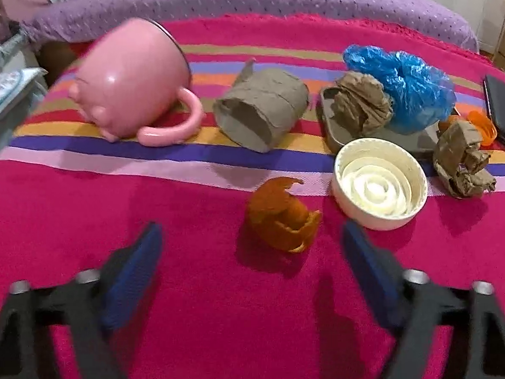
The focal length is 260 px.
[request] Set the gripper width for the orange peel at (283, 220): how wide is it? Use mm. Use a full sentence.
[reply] To grasp the orange peel at (283, 220), the gripper must open about 29 millimeters.
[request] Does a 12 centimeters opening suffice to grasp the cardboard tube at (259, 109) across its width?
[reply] yes
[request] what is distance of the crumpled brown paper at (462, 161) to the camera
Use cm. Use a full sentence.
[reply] The depth of the crumpled brown paper at (462, 161) is 13.2 centimeters.
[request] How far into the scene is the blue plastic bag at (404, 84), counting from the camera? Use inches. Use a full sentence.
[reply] Seen from the camera, the blue plastic bag at (404, 84) lies at a depth of 6.5 inches.
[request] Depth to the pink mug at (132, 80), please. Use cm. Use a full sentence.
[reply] Measured from the camera, the pink mug at (132, 80) is 15.2 centimeters away.
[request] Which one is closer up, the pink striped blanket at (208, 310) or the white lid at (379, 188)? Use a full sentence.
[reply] Between the pink striped blanket at (208, 310) and the white lid at (379, 188), the one closer to the camera is the pink striped blanket.
